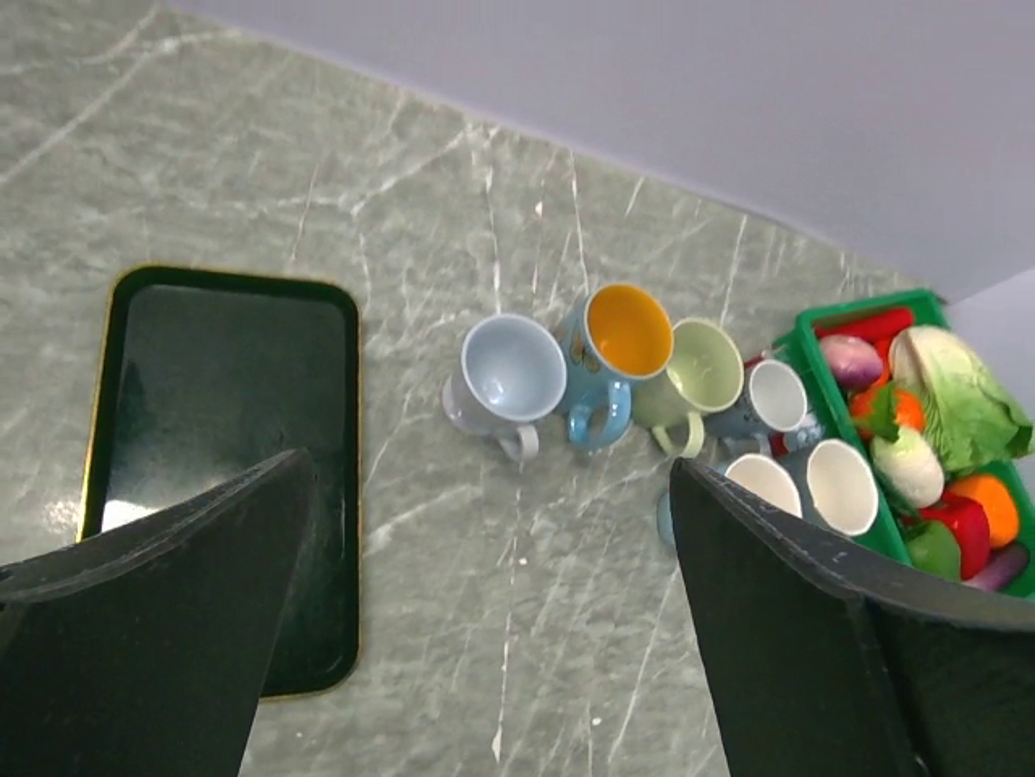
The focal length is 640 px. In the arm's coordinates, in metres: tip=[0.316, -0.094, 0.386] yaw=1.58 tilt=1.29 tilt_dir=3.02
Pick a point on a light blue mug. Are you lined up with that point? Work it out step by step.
Light blue mug: at (616, 335)
Spot straight below the gripper: (308, 584)
Offset right in the picture ≈ 0.223 m
Offset up in the picture ≈ 0.211 m
Picture right, in the arm's axes = (cos(yaw), sin(yaw)) = (cos(1.58), sin(1.58)) = (-0.009, 1.000)
Picture up, in the arm's axes = (-sin(yaw), cos(yaw)) = (-1.000, -0.009)
Move = offset right × picture right + offset up × picture up = 0.223 × (-0.009, 1.000) + 0.211 × (-1.000, -0.009) = (-0.213, 0.221) m
New position = tip + move = (0.316, -0.094) + (-0.213, 0.221) = (0.103, 0.127) m
Distance to move = √((-0.213)² + 0.221²) = 0.307 m
Lined up (within 0.02 m)? 0.307 ≥ 0.02, so no
